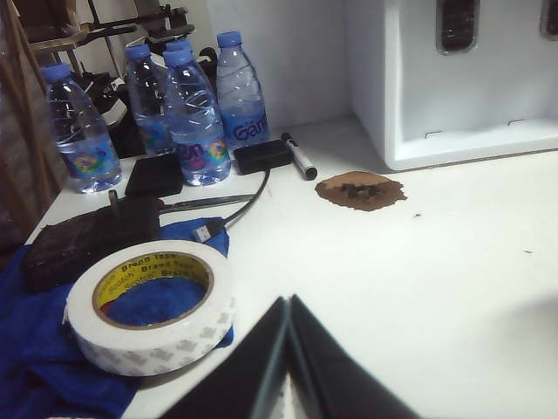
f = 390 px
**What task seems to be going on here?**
It isn't clear what the task is, but the camera is facing a white table with various items on it, and a blurry dark object is close to the lens.

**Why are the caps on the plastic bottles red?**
The caps on the plastic bottles are not red; they are blue.

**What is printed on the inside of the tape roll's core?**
The yellow core has dark lettering that includes the words "Brand Tape".

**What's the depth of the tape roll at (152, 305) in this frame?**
29.1 cm from the camera.

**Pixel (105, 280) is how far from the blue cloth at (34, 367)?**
Around 6.9 cm.

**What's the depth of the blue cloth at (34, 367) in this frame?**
It's 24.8 cm away.

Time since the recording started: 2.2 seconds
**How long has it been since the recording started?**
2.2 seconds

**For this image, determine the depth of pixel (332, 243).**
Roughly 37.2 cm.

